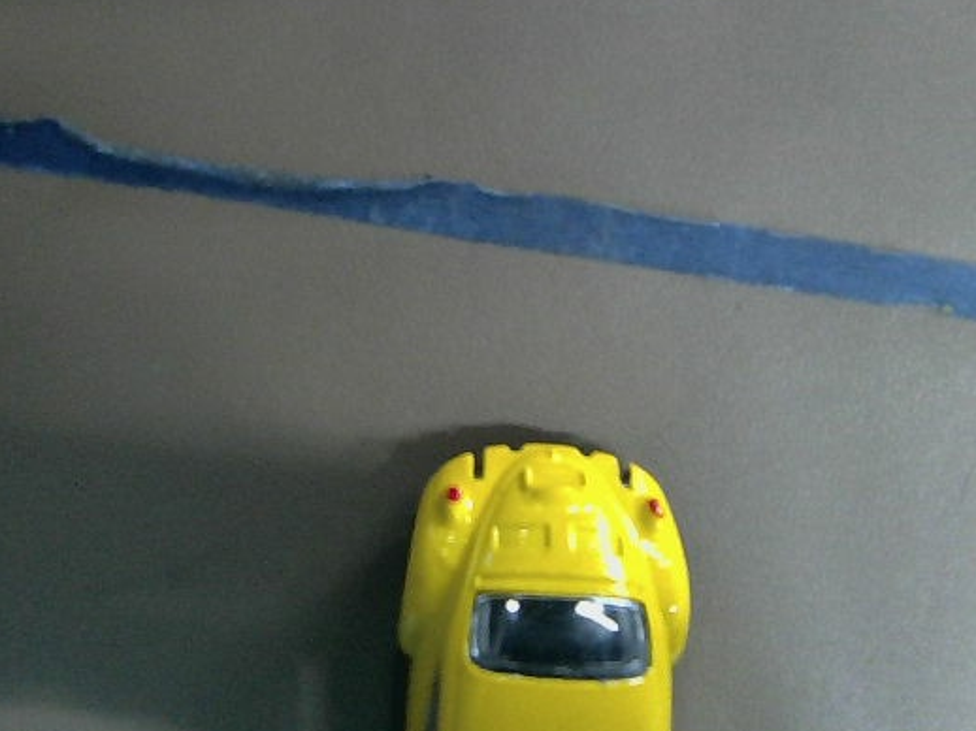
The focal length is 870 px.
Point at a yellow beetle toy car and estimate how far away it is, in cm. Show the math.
Position in the image: (545, 603)
Edges: (402, 601), (688, 601)
Size in the image = 688 − 402 = 286 px
Real size ≈ 4.5 cm
Distance from the camera = focal length × real size / size in the image = 870 × 4.5 / 286 = 13.7 cm
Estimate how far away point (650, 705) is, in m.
0.124
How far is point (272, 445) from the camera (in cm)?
15.5
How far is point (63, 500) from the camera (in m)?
0.155
